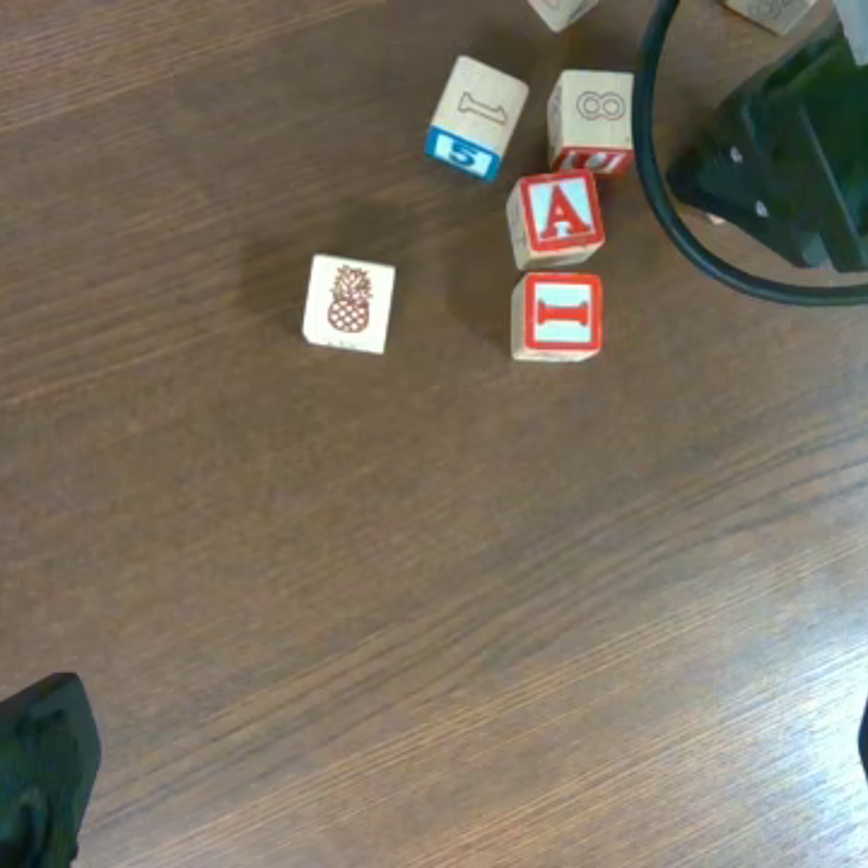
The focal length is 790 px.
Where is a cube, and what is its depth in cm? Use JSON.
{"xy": [478, 109], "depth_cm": 29.8}
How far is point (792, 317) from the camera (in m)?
0.346
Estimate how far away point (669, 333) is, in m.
0.338
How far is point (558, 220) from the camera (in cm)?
30.1
